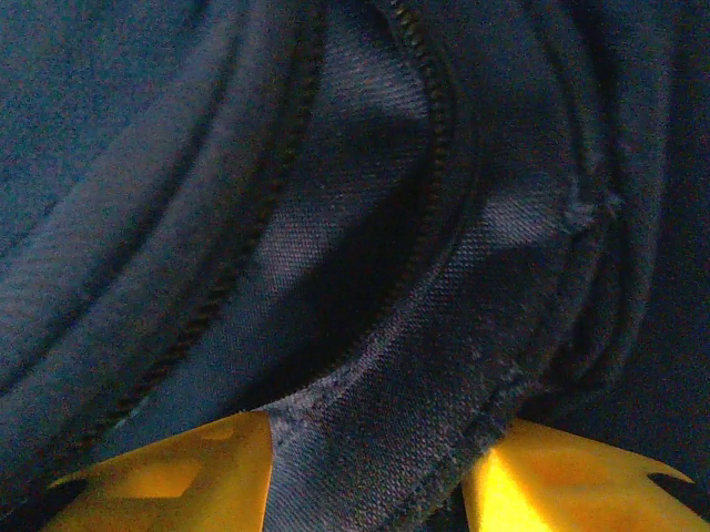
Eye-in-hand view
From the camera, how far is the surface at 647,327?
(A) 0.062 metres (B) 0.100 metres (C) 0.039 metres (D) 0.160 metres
B

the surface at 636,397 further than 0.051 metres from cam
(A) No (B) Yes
B

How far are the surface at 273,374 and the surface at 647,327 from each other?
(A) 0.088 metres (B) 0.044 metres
A

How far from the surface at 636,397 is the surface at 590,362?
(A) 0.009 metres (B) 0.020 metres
B

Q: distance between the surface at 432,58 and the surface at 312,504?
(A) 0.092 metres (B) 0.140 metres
A

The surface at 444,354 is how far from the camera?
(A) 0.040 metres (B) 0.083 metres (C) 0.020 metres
B

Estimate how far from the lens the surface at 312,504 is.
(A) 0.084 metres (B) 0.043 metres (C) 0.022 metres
A

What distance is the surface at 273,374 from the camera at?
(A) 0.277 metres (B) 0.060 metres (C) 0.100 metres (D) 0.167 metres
C

